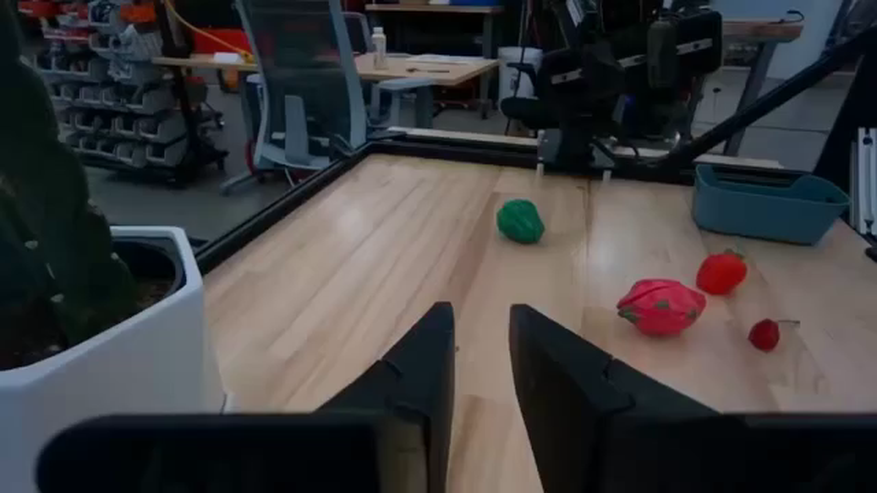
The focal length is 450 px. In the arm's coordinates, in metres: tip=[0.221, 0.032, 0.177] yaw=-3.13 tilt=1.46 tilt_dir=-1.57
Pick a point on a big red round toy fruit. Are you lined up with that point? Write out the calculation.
Big red round toy fruit: pixel (662, 307)
Going straight down, the gripper lands: below the image
Offset right in the image ≈ 0.180 m
Offset up in the image ≈ 0.219 m
Image right, in the arm's axes = (cos(yaw), sin(yaw)) = (cos(-3.13), sin(-3.13)) = (-1.000, -0.012)
Image up, in the arm's axes = (-sin(yaw), cos(yaw)) = (0.012, -1.000)
Move = offset right × image right + offset up × image up = 0.180 × (-1.000, -0.012) + 0.219 × (0.012, -1.000) = (-0.177, -0.221) m
Target = tip + move = (0.221, 0.032) + (-0.177, -0.221) = (0.044, -0.189) m
Distance to move = √((-0.177)² + (-0.221)²) = 0.283 m
Lined up (within 0.02 m)? 0.283 ≥ 0.02, so no
